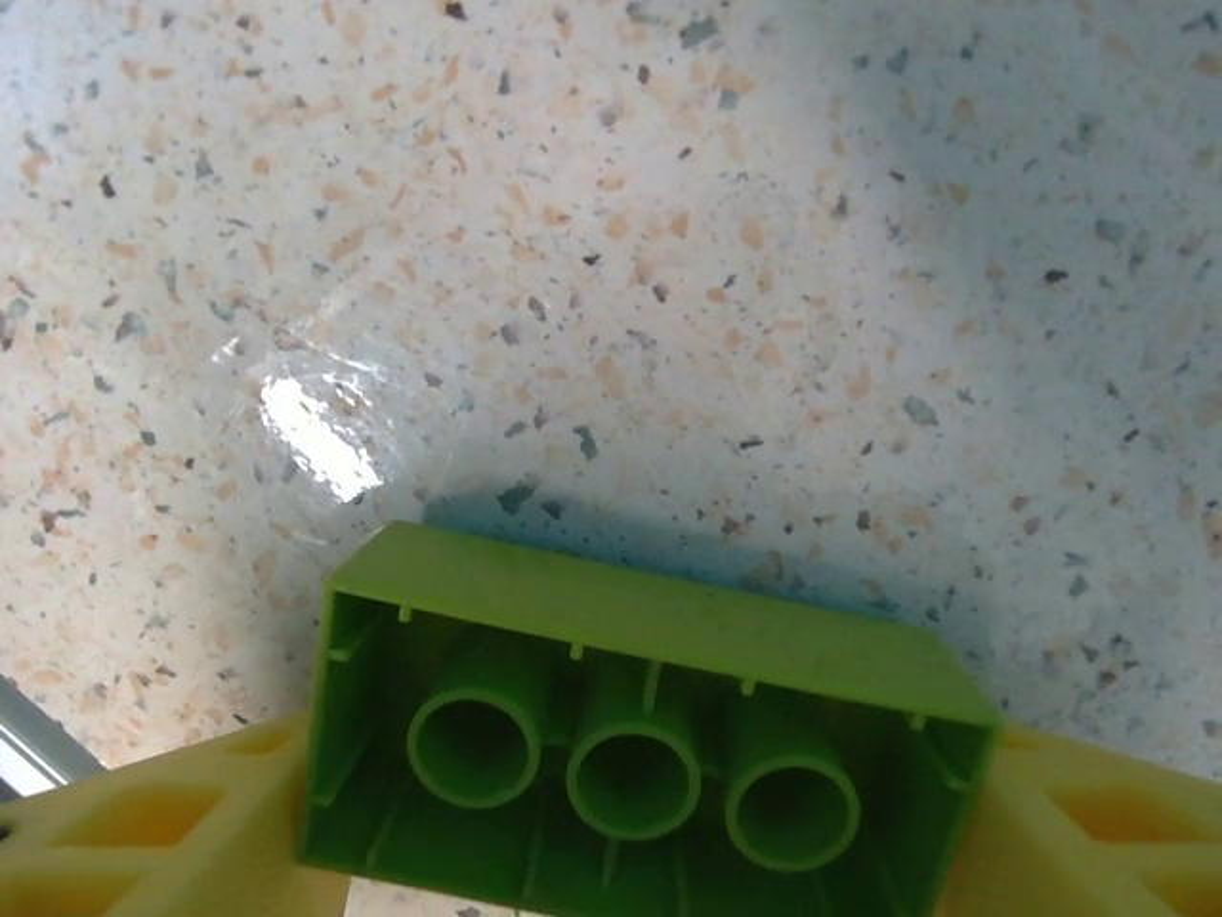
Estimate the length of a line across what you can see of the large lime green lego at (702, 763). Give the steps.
Physical span: about 6.4 cm
Edge pixels: (318, 685), (965, 818)
Span in pixels = sqrt((965 - 318)^2 + (818 - 685)^2) = 661 px
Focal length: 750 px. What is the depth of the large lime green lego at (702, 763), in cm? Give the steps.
Distance = focal length * physical span / span in pixels = 750 * 6.4 / 661 = 7.3 cm
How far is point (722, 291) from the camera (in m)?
0.083
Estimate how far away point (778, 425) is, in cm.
8.6
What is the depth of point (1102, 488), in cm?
8.6
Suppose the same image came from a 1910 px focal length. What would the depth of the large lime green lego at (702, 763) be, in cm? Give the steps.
Distance = focal length * physical span / span in pixels = 1910 * 6.4 / 661 = 18.5 cm
